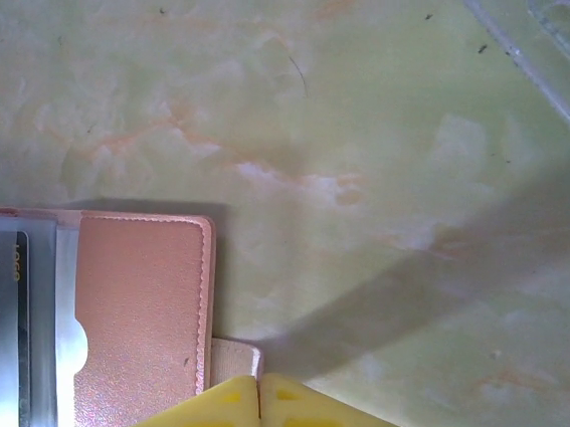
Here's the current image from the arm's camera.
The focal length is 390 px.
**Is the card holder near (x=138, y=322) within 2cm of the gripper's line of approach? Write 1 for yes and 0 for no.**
0

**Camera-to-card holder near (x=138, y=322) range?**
13.9cm.

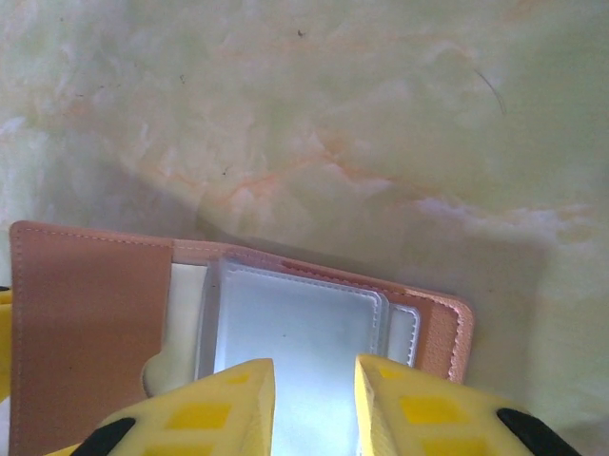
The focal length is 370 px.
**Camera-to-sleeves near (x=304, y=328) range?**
11.2cm.

